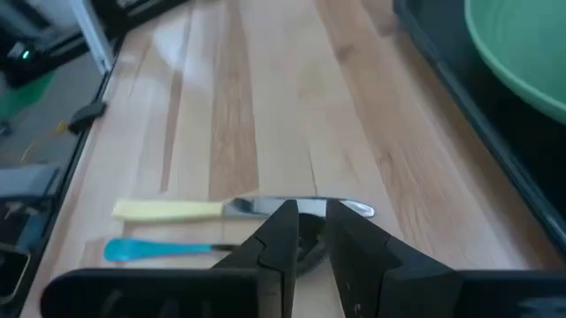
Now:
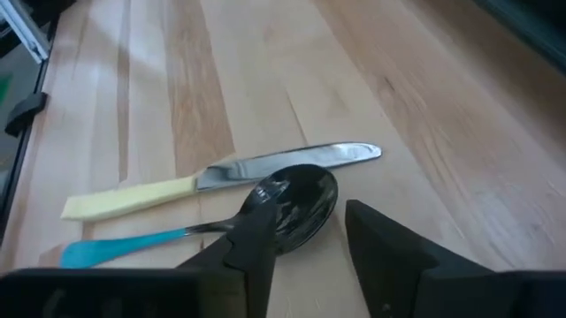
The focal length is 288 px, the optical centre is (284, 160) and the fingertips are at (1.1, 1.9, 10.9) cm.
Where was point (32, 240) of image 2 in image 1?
[80, 228]
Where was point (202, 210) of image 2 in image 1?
[223, 233]
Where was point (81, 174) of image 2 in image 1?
[129, 179]
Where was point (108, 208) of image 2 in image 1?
[150, 214]
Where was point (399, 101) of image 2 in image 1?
[395, 173]
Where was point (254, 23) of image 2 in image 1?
[291, 79]
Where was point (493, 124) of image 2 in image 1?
[463, 209]
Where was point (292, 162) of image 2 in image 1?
[302, 209]
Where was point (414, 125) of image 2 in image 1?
[403, 197]
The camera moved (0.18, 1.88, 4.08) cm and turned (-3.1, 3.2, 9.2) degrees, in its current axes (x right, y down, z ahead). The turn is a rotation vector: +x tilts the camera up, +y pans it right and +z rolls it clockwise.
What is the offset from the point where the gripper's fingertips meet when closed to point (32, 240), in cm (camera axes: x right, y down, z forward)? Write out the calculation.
In image 1: (80, 228)
Lens distortion: small
Without the rotation = (80, 228) rotated by (3.1, -3.2, -9.2) degrees = (71, 248)
Disparity in x = 71 - 32 = 39 px
Pixels from centre = 71 - 284 = -213 px
Depth = (focal length * move right - pixels from centre * move ahead) / disparity = (288 * 0.18 - (-213) * 4.08) / 39 = (51.84 - (-869.04)) / 39 = 920.88 / 39 = 23.6 cm
Right of the camera ≈ -21.0 cm
Down from the camera ≈ 6.7 cm
Offset = (right, down, depth) - fingertips = (-21.0, 6.7, 23.6) - (1.1, 1.9, 10.9) = (-22.1, 4.8, 12.7) cm
Is that point where the fingertips would close? no
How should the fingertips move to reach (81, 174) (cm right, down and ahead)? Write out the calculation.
In image 1: (129, 179)
Lens distortion: small
Without the rotation = (129, 179) rotated by (3.1, -3.2, -9.2) degrees = (112, 190)
Disparity in x = 112 - 81 = 31 px
Pixels from centre = 112 - 284 = -172 px
Depth = (focal length * move right - pixels from centre * move ahead) / disparity = (288 * 0.18 - (-172) * 4.08) / 31 = (51.84 - (-701.76)) / 31 = 753.6 / 31 = 24.3 cm
Right of the camera ≈ -17.3 cm
Down from the camera ≈ 1.2 cm
Offset = (right, down, depth) - fingertips = (-17.3, 1.2, 24.3) - (1.1, 1.9, 10.9) = (-18.4, -0.7, 13.4) cm
Is that point where the fingertips would close? no
